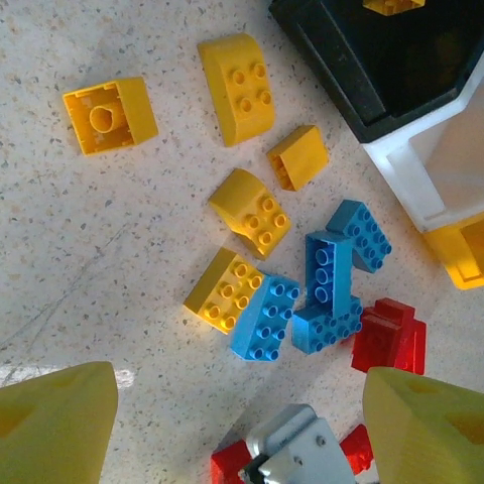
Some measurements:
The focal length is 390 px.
After a horizontal mirror of the image, is the yellow lego at x=235, y=68 found to the right or left of the studded blue brick at x=353, y=222?
a) left
b) right
b) right
If a text caption were centered exactly between the studded blue brick at x=353, y=222 and the yellow brick at x=230, y=281, on which side of the caption would the yellow brick at x=230, y=281 be: right or left?
a) right
b) left
b) left
Plotting raw top-origin pixel (x, y) centers on a standard y-up chart, which point sits nearer the chart's bottom, the studded blue brick at x=353, y=222 or the yellow lego at x=235, y=68?
a) the yellow lego
b) the studded blue brick
a) the yellow lego
